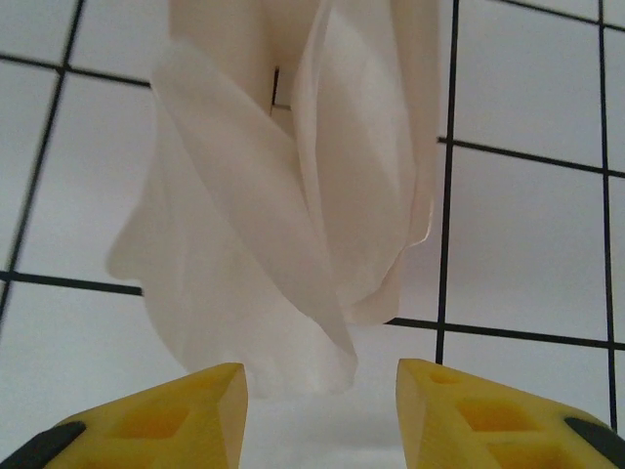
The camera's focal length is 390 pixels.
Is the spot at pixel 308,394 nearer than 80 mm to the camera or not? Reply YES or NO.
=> NO
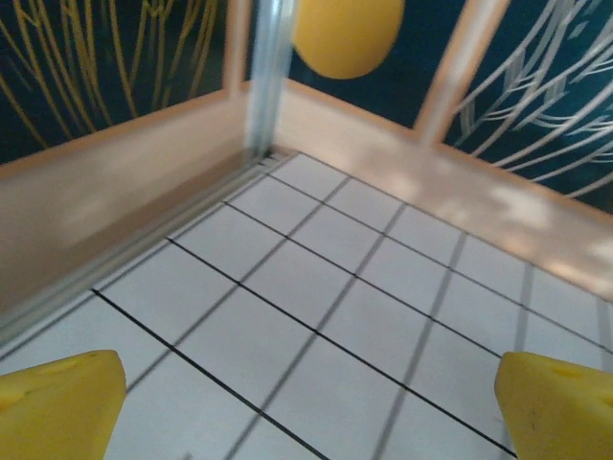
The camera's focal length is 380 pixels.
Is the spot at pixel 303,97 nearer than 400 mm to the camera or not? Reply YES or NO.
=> NO
